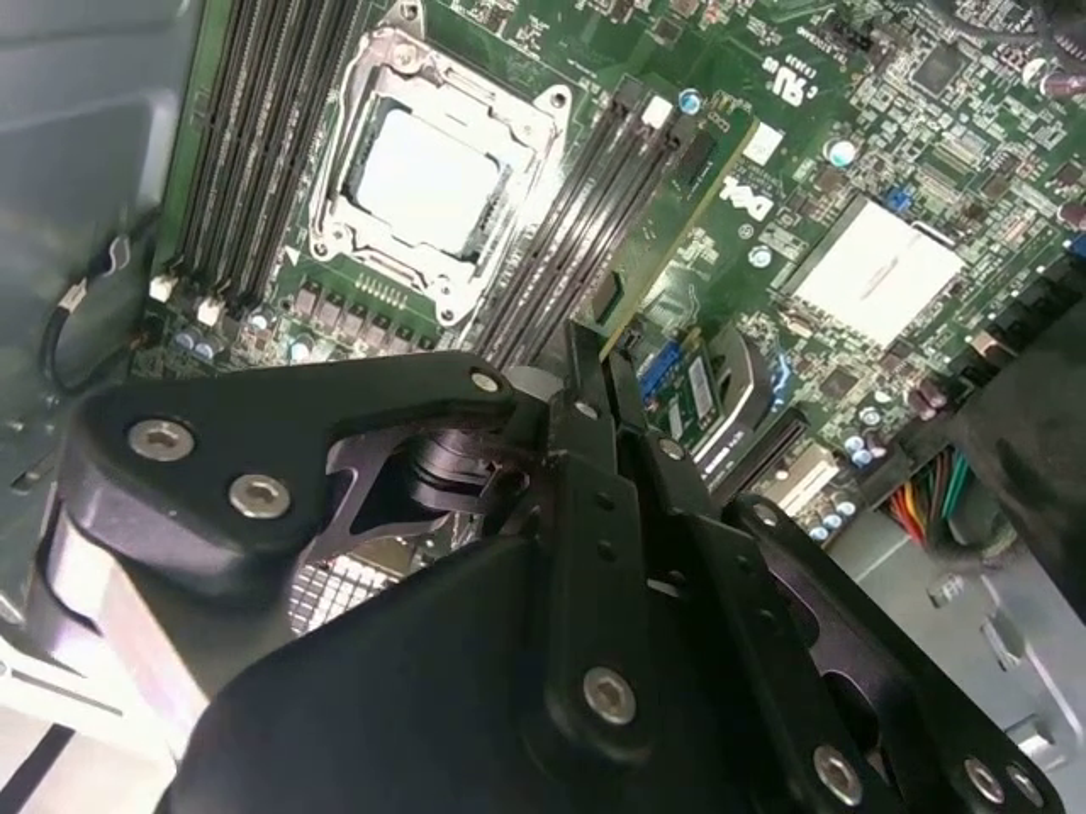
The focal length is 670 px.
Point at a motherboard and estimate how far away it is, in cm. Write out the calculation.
Location: (793, 202)
Edges: (155, 271), (1066, 271)
Size in the image = 1066 − 155 = 911 px
Physical size ≈ 34.3 cm
Distance = focal length × physical size ÷ size in the image = 670 × 34.3 ÷ 911 = 25.2 cm
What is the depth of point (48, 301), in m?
0.229
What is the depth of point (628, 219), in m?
0.246
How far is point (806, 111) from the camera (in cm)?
22.3
